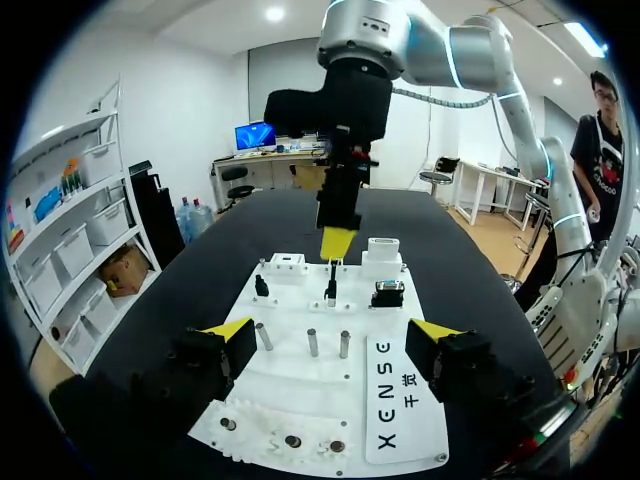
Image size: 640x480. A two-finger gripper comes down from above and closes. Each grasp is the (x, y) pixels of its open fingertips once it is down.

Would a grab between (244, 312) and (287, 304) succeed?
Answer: No

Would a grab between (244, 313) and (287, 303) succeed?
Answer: No

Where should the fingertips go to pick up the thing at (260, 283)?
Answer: [[241, 297], [286, 291]]

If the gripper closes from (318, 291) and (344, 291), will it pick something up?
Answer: Yes

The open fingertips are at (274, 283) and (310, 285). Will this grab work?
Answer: No

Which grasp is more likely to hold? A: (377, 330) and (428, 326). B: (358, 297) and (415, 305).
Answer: B

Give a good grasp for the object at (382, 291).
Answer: [[361, 305], [409, 298]]

